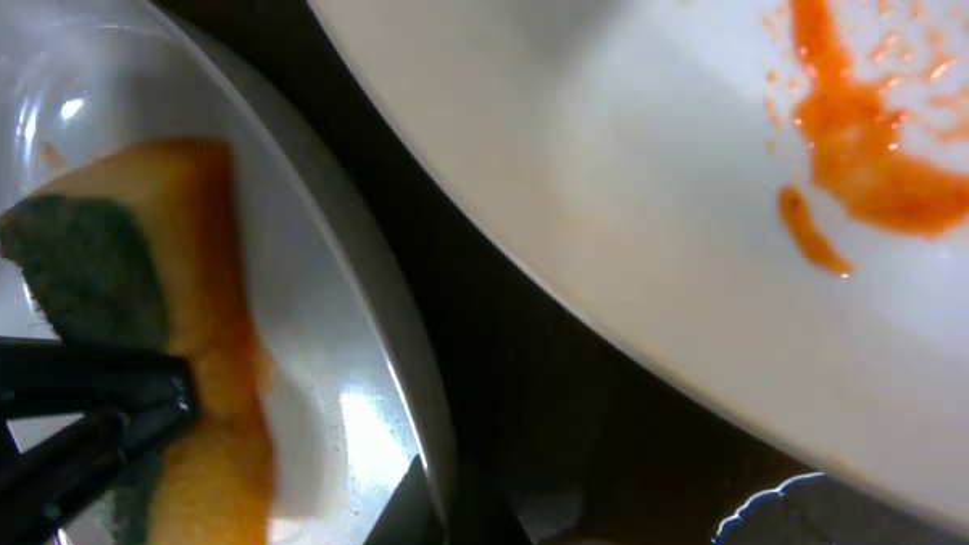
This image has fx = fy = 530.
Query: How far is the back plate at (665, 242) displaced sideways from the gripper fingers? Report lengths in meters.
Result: Right by 0.023 m.
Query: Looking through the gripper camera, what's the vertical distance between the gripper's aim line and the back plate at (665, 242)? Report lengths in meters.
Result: Up by 0.052 m.
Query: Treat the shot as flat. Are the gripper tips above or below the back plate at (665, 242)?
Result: Below.
